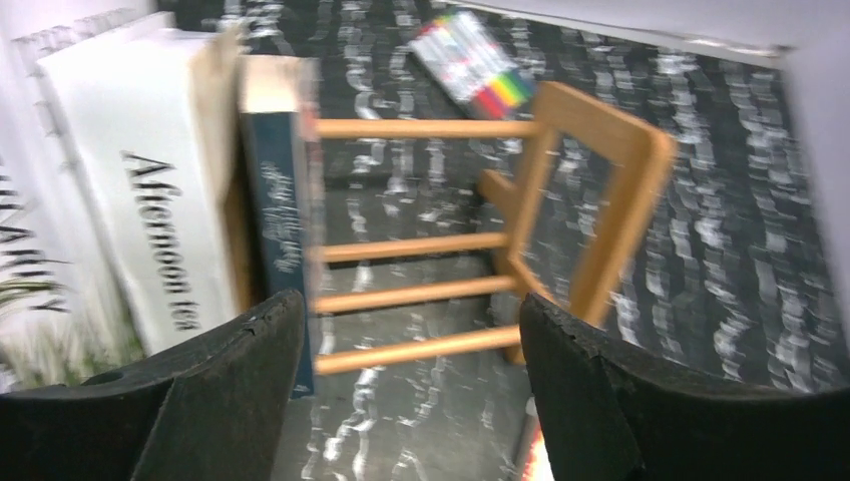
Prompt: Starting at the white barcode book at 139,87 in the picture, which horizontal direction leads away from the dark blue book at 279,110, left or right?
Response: left

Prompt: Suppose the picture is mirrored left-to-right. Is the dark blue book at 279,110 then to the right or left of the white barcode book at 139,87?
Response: left

